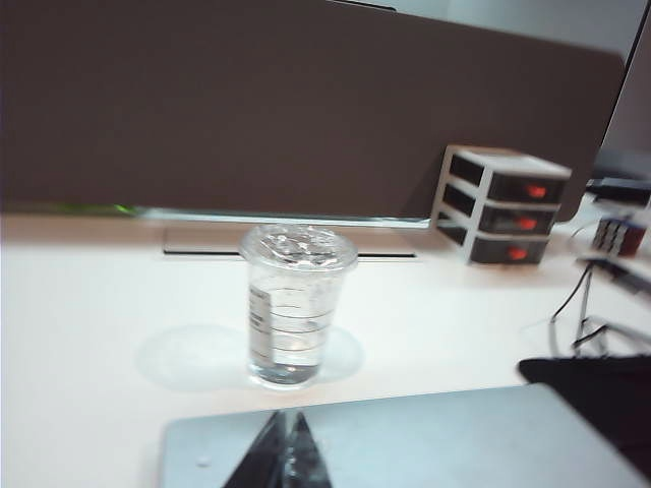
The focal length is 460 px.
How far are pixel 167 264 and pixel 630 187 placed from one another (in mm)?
1364

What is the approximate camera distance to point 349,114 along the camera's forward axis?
722 millimetres

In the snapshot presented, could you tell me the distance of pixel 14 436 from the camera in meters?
0.306

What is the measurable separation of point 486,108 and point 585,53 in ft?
0.644

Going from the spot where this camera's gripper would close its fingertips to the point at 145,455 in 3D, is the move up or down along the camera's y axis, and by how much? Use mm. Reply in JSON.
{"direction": "down", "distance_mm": 102}

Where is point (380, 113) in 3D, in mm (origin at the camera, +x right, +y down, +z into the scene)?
(74, -210, 736)

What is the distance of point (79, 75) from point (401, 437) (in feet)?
1.943

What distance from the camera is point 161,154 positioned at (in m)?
0.677

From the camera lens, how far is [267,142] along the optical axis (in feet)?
2.327

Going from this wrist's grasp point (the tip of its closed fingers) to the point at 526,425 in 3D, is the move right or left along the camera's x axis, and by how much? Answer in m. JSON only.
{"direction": "right", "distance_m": 0.159}

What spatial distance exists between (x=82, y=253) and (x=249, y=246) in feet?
1.069

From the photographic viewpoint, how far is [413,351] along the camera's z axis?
1.556 ft

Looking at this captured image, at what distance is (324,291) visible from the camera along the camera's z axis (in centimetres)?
35.2

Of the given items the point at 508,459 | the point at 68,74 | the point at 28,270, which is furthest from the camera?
the point at 68,74

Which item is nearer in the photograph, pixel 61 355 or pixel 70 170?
pixel 61 355

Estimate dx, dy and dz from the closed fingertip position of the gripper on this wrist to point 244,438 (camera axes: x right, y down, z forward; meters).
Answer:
(-0.050, 0.091, 0.213)

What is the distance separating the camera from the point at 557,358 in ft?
1.617

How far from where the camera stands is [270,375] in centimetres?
38.6

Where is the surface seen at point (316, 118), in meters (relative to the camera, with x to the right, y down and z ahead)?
(-0.027, -0.196, 0.713)

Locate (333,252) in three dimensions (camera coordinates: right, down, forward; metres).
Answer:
(-0.001, 0.006, 0.365)

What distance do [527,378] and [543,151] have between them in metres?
0.535

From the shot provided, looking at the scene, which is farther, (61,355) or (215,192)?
(215,192)

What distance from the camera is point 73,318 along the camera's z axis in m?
0.441

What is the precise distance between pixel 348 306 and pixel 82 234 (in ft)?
1.227

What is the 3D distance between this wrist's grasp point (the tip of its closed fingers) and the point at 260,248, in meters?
0.265

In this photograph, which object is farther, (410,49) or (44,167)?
(410,49)

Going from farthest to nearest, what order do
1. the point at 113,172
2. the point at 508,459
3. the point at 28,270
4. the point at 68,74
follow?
the point at 113,172 → the point at 68,74 → the point at 28,270 → the point at 508,459
